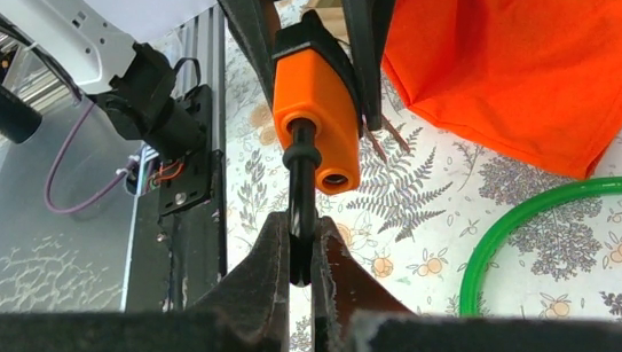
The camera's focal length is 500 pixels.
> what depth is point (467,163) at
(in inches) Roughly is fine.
Approximately 17 in
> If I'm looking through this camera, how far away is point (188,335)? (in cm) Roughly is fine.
Approximately 3 cm
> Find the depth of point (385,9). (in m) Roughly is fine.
Approximately 0.20 m
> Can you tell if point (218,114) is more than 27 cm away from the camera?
Yes
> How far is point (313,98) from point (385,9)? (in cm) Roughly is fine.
Approximately 8 cm
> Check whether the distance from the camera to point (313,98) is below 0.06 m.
No
